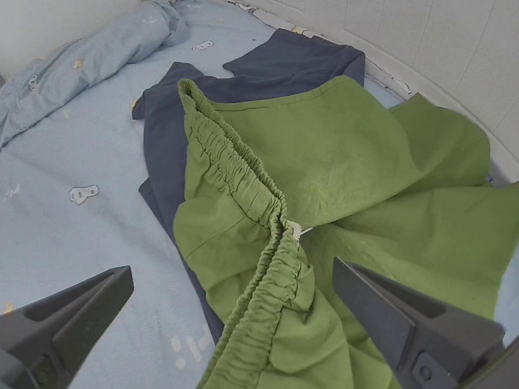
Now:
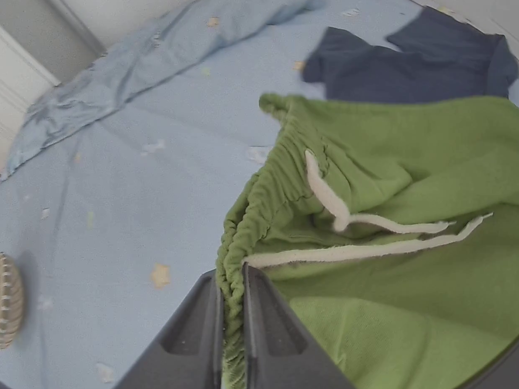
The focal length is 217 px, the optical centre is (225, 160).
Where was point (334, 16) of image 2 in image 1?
[187, 50]
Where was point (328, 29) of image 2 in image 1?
[174, 64]
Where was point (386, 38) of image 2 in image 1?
[224, 66]
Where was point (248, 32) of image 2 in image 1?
[107, 73]
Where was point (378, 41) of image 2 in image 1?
[213, 71]
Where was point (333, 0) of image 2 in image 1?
[194, 34]
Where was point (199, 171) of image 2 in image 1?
[38, 214]
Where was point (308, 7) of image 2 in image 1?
[168, 43]
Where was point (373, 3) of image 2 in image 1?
[229, 33]
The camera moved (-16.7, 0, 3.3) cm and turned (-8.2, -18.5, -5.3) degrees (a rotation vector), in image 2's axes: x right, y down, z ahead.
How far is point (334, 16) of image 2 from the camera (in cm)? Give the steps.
Match in image 1: (187, 50)
Lens distortion: too large to triangulate
Depth ≈ 41.9 cm
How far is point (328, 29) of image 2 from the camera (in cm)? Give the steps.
Match in image 1: (174, 64)
Lens distortion: too large to triangulate
Depth ≈ 39.1 cm
